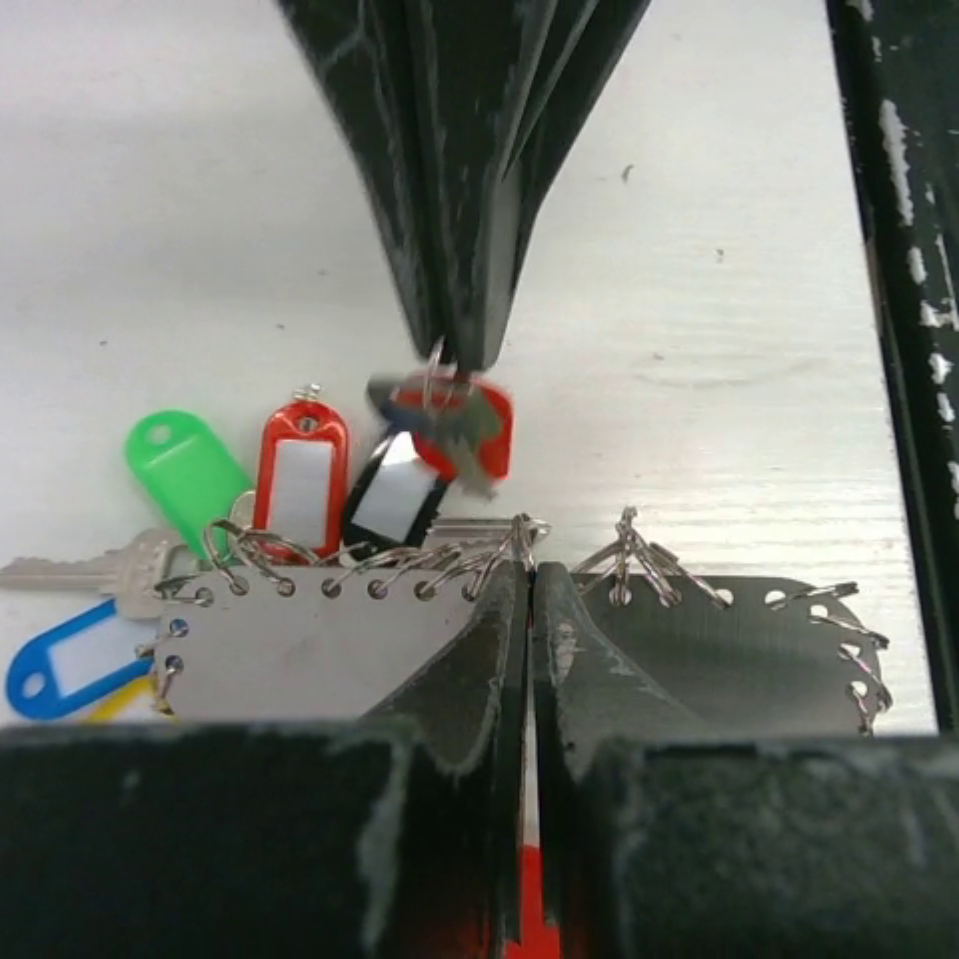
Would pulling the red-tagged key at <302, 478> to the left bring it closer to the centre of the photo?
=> No
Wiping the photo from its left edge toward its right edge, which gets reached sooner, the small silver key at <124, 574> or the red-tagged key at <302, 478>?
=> The small silver key
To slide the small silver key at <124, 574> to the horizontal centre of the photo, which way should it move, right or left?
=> Right
